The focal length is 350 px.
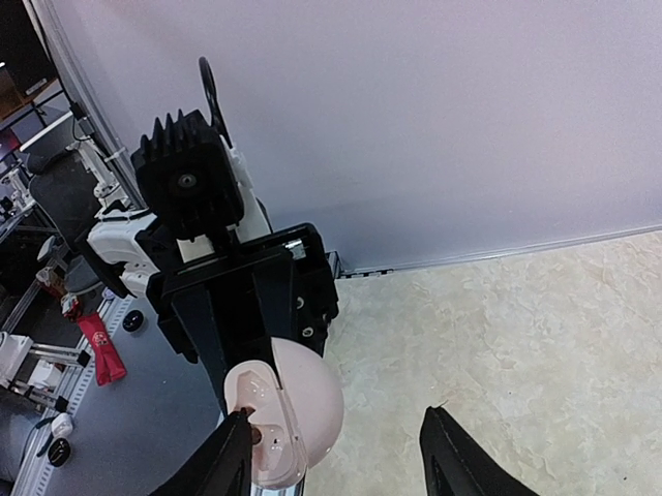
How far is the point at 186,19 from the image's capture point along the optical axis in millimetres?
360

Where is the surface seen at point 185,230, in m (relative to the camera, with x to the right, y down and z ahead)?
(-0.064, -0.007, 0.146)

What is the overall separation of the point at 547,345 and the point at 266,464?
15.53 inches

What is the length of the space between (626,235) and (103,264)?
801mm

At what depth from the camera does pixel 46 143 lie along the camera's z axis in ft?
2.09

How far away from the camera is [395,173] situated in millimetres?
479

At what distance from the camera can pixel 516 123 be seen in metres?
0.40

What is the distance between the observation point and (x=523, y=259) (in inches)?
18.57

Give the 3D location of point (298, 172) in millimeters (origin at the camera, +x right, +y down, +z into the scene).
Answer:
(-49, -107, 499)

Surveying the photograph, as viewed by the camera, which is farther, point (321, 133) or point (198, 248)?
point (321, 133)

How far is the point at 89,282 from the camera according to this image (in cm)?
153.4

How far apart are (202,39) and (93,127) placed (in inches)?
9.31

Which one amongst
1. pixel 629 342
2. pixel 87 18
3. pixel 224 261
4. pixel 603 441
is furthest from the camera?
pixel 87 18

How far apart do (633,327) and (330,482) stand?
0.42 m

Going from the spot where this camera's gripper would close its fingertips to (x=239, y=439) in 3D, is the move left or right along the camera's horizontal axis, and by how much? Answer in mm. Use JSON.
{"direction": "left", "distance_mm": 26}

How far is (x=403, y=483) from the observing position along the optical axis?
1.001ft

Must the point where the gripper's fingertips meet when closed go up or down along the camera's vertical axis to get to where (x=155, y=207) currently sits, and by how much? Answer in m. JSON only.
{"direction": "up", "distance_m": 0.069}

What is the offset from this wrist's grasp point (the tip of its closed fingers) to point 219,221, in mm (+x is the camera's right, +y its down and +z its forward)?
(-50, -63, 53)

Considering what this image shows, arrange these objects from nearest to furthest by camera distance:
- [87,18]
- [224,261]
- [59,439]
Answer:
[224,261] → [87,18] → [59,439]

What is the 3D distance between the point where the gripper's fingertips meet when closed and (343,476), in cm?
30.7

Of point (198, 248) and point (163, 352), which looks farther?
point (163, 352)

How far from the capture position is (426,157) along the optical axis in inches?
18.01

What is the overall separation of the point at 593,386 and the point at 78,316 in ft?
9.66

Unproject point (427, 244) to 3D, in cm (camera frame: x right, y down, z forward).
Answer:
(15.2, -0.3, 55.5)

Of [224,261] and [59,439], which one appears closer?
[224,261]

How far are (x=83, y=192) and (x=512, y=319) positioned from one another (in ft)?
7.84

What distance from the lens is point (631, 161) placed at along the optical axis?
396 mm
